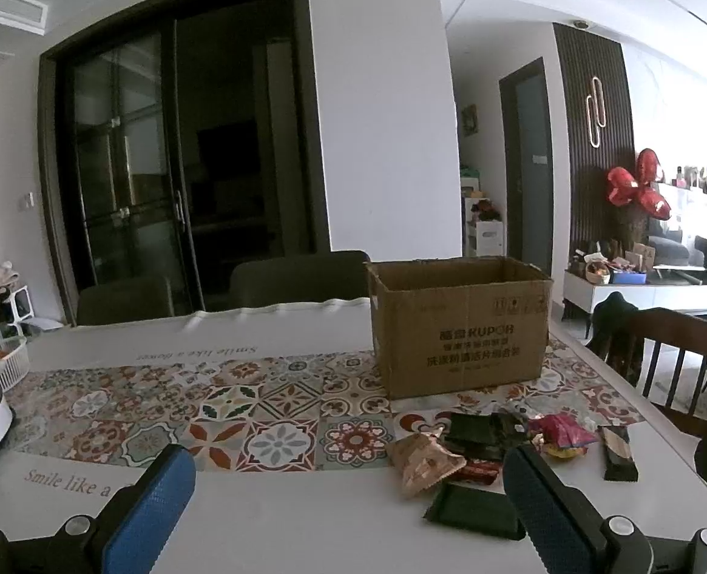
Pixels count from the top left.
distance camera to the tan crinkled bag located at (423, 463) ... 315 mm
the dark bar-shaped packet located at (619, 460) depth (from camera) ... 288 mm
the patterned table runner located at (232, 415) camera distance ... 465 mm
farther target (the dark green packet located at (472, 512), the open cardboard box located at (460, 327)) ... the open cardboard box
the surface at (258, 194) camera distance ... 1792 mm
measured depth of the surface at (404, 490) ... 304 mm
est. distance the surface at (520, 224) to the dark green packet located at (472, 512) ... 3672 mm
